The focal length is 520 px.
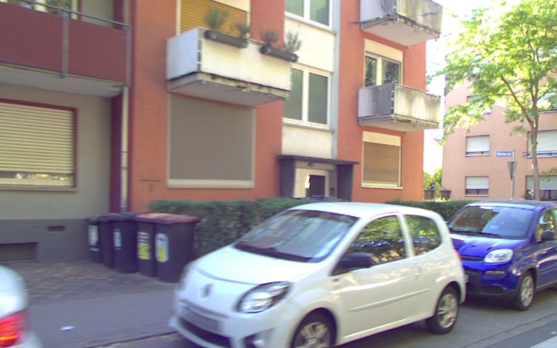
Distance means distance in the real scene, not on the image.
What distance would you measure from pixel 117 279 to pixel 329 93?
9.00 m

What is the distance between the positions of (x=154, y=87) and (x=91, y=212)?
9.38 feet

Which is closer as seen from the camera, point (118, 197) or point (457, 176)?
point (118, 197)

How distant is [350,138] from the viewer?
1543 centimetres

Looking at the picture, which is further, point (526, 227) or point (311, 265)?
point (526, 227)

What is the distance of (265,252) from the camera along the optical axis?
5.11m

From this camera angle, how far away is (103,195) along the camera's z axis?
1064cm

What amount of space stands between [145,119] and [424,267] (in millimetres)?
7006

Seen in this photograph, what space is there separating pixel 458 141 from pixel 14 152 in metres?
36.1

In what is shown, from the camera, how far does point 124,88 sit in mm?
10435

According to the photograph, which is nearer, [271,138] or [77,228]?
[77,228]

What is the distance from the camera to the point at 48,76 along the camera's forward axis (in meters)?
9.25

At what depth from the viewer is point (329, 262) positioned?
15.6 ft

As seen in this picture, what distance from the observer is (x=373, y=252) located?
584cm

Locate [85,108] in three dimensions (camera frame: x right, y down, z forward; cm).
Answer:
(-392, -128, 1041)

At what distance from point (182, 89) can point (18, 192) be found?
13.0ft

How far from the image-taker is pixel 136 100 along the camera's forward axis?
10.7m

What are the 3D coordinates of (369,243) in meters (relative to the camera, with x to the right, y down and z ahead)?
(1.03, 0.77, 5.97)

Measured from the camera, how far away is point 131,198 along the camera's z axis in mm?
10579

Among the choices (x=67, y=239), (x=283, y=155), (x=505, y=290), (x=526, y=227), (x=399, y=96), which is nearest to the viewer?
(x=505, y=290)

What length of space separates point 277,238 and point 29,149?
21.2 feet

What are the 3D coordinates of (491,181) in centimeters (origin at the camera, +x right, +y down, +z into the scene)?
(1513, 51, 3783)

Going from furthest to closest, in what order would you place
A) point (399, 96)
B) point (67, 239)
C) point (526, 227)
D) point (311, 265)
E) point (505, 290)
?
point (399, 96) → point (67, 239) → point (526, 227) → point (505, 290) → point (311, 265)
